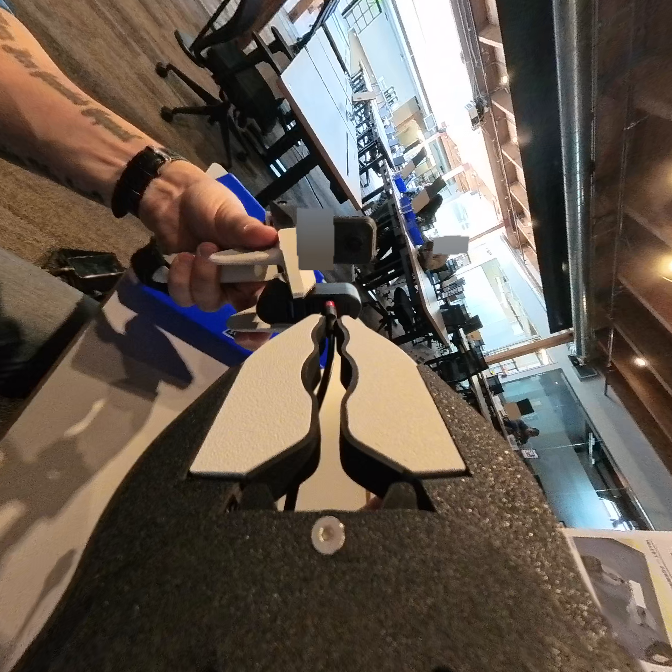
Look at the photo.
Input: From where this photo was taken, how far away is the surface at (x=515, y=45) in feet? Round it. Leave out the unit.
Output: 10
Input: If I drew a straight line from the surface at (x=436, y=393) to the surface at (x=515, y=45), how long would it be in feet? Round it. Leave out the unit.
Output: 15
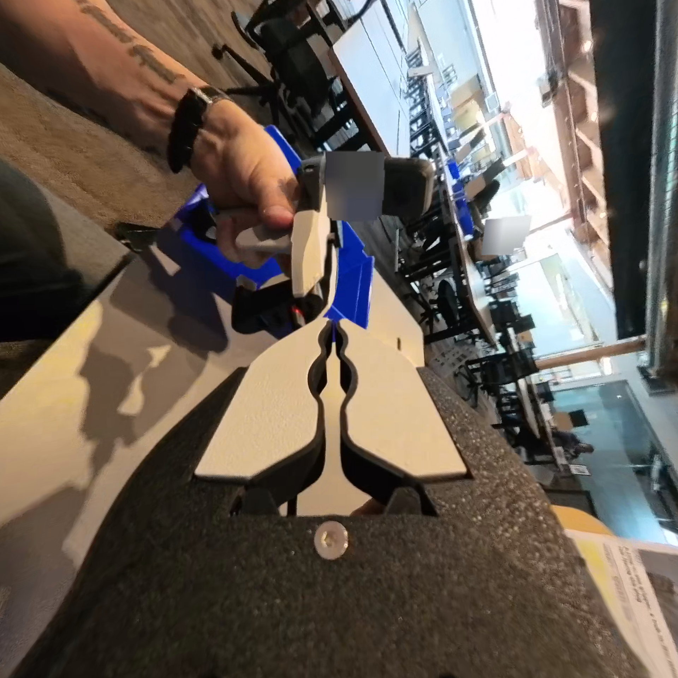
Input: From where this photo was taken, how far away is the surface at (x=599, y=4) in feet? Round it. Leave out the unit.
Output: 9
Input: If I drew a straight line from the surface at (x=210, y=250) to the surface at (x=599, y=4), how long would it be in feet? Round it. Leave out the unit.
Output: 15
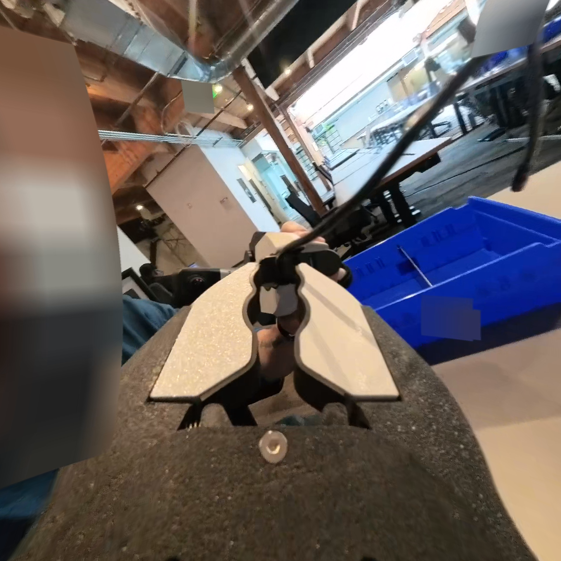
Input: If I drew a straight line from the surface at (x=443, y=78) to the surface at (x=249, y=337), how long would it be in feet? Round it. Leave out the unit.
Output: 17
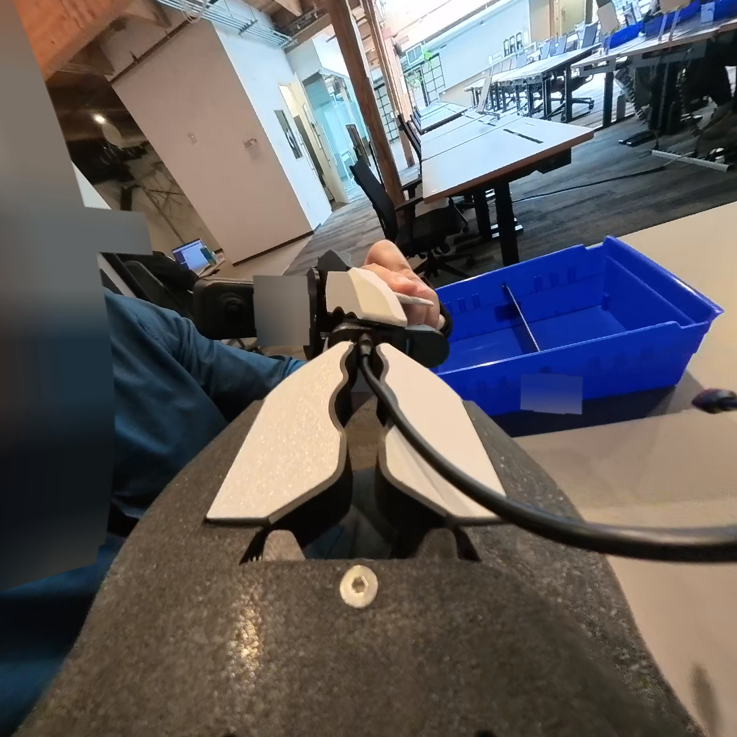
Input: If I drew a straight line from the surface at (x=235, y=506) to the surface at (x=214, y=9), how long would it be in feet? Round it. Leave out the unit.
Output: 20
